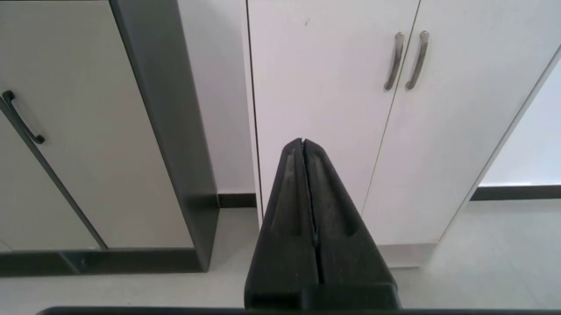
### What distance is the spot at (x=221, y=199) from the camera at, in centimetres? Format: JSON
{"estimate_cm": 93.4}

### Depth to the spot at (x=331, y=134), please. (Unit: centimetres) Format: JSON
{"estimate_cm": 49.4}

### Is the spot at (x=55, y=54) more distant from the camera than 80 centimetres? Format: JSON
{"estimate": false}

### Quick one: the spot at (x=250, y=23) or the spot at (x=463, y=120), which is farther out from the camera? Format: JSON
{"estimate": "spot at (x=463, y=120)"}

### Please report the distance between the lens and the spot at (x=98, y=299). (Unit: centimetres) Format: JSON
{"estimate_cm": 72.5}

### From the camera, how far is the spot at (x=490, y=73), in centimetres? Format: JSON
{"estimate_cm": 42.5}

